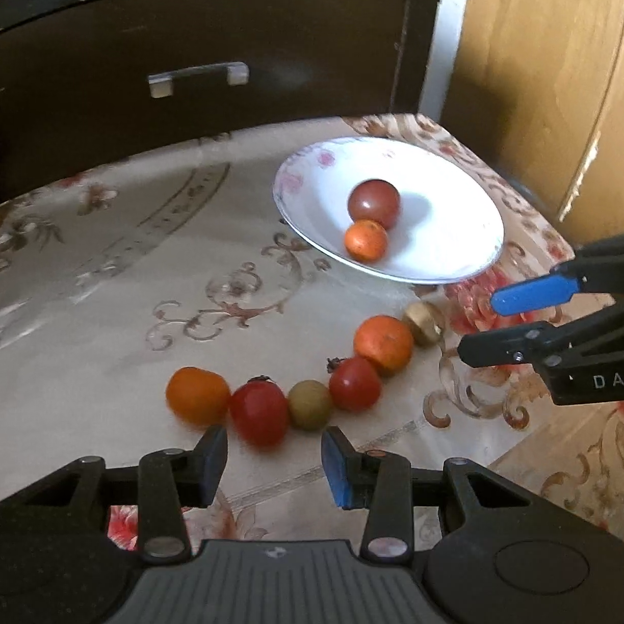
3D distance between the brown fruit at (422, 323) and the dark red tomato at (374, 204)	10 cm
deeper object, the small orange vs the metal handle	the metal handle
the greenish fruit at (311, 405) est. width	2 cm
